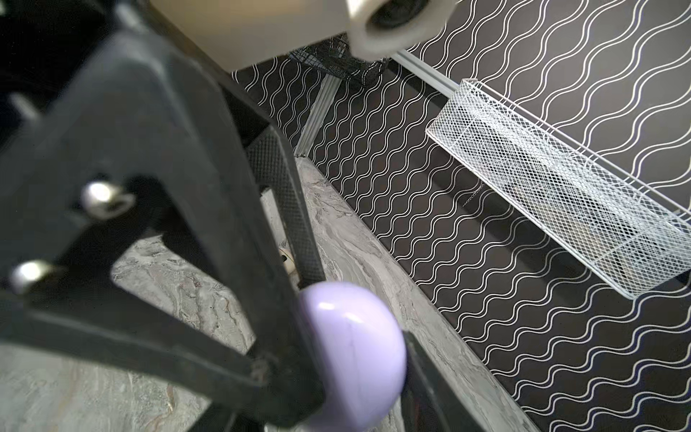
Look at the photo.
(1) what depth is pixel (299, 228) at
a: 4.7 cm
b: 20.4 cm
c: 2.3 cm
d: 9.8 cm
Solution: d: 9.8 cm
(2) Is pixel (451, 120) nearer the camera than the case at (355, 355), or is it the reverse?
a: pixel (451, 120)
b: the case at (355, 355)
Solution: b: the case at (355, 355)
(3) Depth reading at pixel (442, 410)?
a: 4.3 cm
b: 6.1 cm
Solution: b: 6.1 cm
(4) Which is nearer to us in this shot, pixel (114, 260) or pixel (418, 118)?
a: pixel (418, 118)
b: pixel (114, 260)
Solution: b: pixel (114, 260)
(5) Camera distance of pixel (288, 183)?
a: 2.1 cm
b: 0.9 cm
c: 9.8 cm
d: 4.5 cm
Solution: c: 9.8 cm
